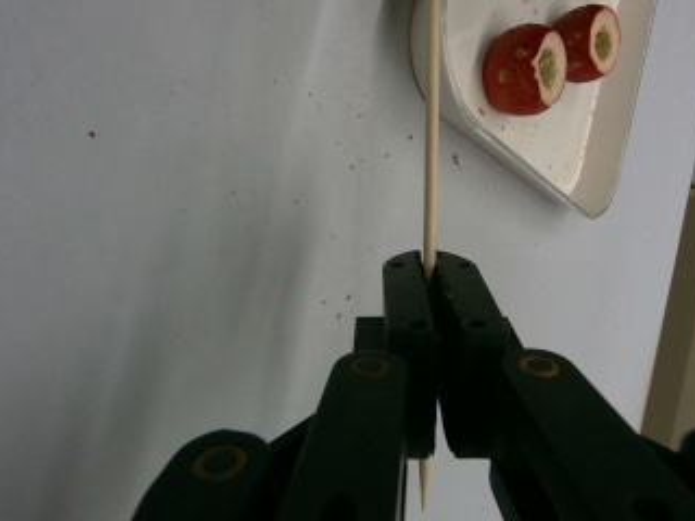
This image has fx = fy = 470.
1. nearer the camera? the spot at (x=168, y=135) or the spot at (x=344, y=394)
The spot at (x=344, y=394)
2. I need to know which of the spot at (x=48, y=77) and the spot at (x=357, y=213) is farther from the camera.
The spot at (x=357, y=213)
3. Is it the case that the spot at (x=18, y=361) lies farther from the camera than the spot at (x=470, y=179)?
No
